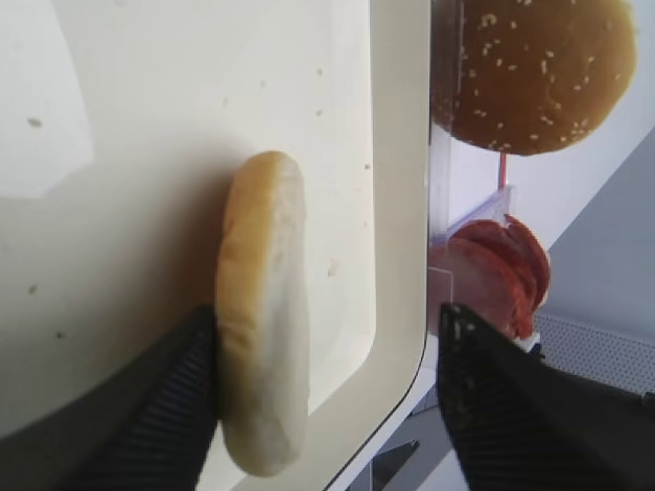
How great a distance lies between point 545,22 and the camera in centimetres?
20.2

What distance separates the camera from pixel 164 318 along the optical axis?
0.154m

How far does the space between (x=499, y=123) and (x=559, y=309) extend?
5.756 feet

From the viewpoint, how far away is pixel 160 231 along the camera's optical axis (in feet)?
0.479

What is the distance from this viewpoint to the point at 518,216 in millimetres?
443

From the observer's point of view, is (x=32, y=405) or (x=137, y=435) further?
(x=32, y=405)

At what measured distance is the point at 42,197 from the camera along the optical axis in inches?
4.67

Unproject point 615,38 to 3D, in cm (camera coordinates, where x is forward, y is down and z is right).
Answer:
(19.9, -8.2, 11.4)

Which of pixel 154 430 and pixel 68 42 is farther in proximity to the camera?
pixel 68 42

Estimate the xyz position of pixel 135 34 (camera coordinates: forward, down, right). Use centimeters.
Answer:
(12.8, -5.3, -4.9)

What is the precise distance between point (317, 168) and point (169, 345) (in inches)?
4.60

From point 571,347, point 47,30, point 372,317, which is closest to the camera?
point 47,30

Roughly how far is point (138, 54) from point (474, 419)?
0.116m

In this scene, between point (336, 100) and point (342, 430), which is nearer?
point (336, 100)

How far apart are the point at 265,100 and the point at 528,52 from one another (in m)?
0.111

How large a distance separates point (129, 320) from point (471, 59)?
168mm

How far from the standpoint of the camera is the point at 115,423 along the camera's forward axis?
7.1cm

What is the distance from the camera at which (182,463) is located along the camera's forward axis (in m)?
0.090

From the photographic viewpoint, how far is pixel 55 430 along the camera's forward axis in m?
0.069

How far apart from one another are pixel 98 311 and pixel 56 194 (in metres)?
0.033

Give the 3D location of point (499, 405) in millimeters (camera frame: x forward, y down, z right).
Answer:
(84, 26, 28)

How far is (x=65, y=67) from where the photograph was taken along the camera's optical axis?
117mm

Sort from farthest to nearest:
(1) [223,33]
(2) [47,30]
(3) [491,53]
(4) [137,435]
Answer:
(3) [491,53]
(1) [223,33]
(2) [47,30]
(4) [137,435]
